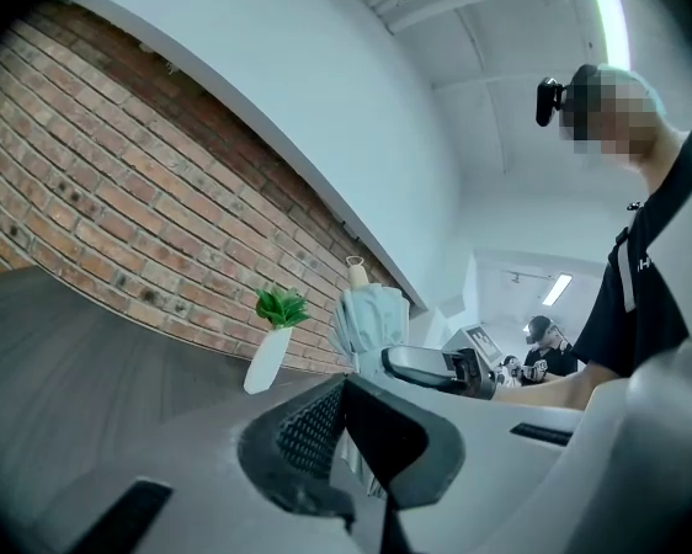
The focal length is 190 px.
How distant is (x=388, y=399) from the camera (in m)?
0.075

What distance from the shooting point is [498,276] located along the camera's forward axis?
2.999 meters

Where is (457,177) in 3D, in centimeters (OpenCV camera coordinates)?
(118.6, -107.5, 169.5)

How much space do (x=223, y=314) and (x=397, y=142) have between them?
3.722ft

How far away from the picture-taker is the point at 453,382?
0.157m

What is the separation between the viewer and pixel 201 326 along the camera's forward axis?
490 mm

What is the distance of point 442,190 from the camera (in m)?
1.386

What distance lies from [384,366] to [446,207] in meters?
1.726

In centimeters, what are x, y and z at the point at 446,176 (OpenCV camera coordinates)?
(89.1, -90.7, 143.9)

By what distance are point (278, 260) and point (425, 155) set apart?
3.966ft

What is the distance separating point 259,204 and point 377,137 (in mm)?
624

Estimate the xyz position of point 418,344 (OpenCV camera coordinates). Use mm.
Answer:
(576, 533, 1369)

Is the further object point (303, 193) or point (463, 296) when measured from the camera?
point (463, 296)

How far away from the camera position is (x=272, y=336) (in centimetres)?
44.9

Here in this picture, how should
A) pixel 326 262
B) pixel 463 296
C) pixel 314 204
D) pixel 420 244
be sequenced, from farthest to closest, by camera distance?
pixel 463 296
pixel 420 244
pixel 326 262
pixel 314 204

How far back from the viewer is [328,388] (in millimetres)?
85

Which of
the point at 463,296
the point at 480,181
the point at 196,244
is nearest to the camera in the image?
the point at 196,244

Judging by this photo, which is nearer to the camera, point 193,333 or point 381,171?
point 193,333

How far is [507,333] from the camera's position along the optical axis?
4.233 metres

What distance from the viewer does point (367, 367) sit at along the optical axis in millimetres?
174

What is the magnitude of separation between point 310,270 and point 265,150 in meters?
0.487

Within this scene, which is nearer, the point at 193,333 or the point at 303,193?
the point at 193,333

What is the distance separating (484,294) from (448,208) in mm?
3348
